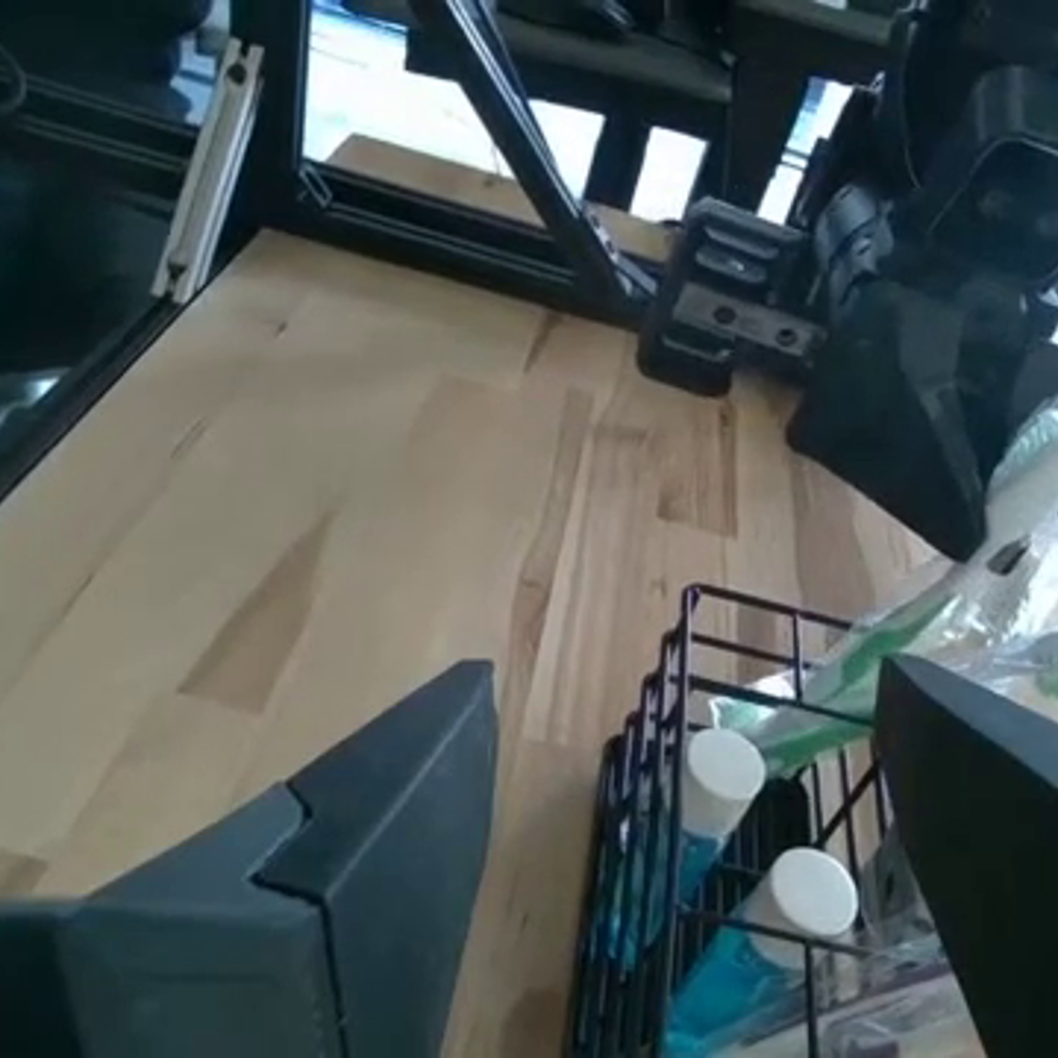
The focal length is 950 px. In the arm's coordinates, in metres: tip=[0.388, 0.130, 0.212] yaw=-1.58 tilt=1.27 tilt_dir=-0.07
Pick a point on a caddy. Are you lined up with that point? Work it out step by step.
Caddy: pixel (727, 794)
Going straight down, the gripper lands: below the picture
Gap right in the picture ≈ 0.043 m
Gap up in the picture ≈ 0.076 m
Picture right, in the arm's axes = (cos(yaw), sin(yaw)) = (cos(-1.58), sin(-1.58)) = (-0.009, -1.000)
Picture up, in the arm's axes = (-sin(yaw), cos(yaw)) = (1.000, -0.009)
Move = gap right × picture right + gap up × picture up = 0.043 × (-0.009, -1.000) + 0.076 × (1.000, -0.009) = (0.076, -0.044) m
New position = tip + move = (0.388, 0.130) + (0.076, -0.044) = (0.464, 0.086) m
Distance to move = √(0.076² + (-0.044)²) = 0.088 m
Lined up (within 0.02 m)? 0.088 ≥ 0.02, so no
